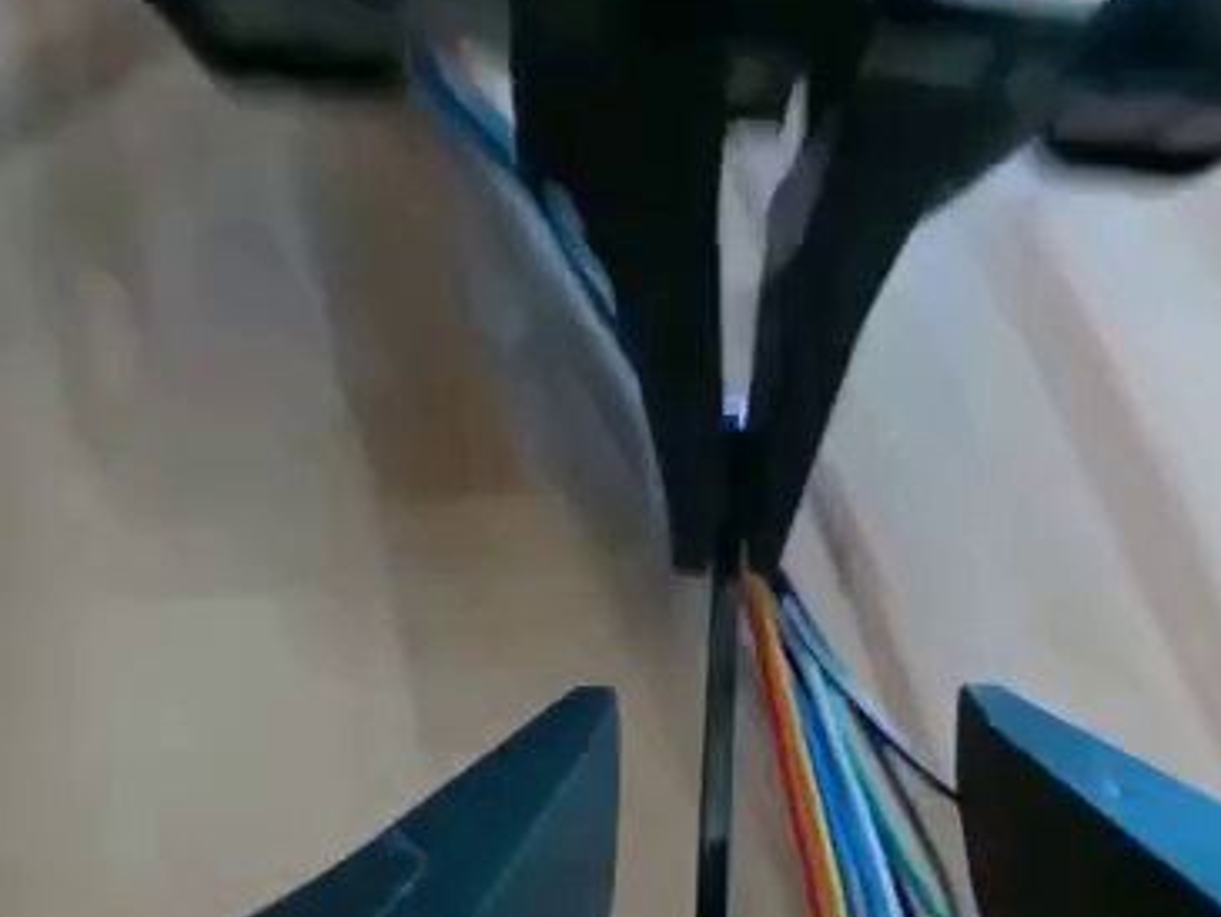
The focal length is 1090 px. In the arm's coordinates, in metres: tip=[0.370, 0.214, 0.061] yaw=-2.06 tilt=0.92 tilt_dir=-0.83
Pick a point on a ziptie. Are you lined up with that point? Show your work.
Ziptie: at (714, 905)
Where the gripper would land if lowered vertically: (572, 882)
Error right in the picture ≈ 0.025 m
Error up in the picture ≈ -0.002 m
Picture right, in the arm's axes = (cos(yaw), sin(yaw)) = (cos(-2.06), sin(-2.06)) = (-0.470, -0.883)
Picture up, in the arm's axes = (-sin(yaw), cos(yaw)) = (0.883, -0.470)
Move = error right × picture right + error up × picture up = 0.025 × (-0.470, -0.883) + (-0.002) × (0.883, -0.470) = (-0.014, -0.021) m
New position = tip + move = (0.370, 0.214) + (-0.014, -0.021) = (0.356, 0.193) m
Distance to move = √((-0.014)² + (-0.021)²) = 0.025 m
Lined up (within 0.02 m)? 0.025 ≥ 0.02, so no
